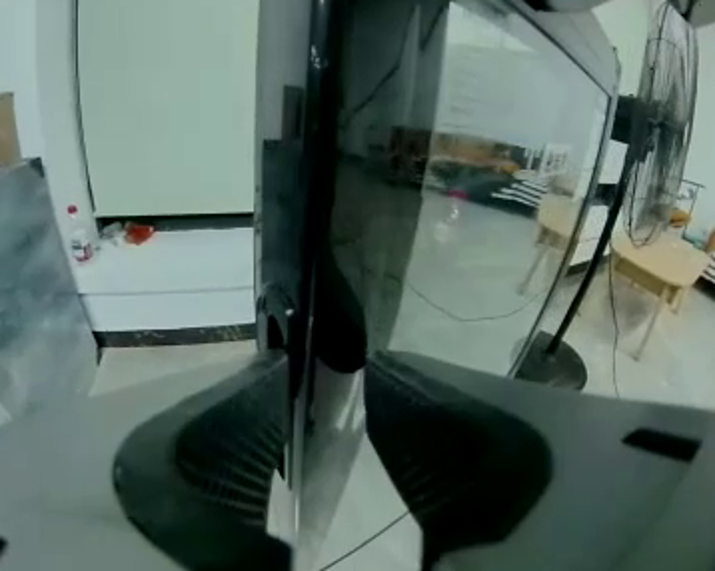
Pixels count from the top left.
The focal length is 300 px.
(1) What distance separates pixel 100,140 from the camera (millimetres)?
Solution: 757
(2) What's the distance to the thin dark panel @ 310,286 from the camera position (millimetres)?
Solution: 93
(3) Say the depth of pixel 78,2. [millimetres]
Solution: 444
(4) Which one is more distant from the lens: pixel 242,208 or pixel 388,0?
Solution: pixel 242,208
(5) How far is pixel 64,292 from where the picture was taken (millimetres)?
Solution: 760
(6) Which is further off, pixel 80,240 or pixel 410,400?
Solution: pixel 80,240
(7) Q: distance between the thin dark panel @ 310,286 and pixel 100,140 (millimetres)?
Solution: 1202
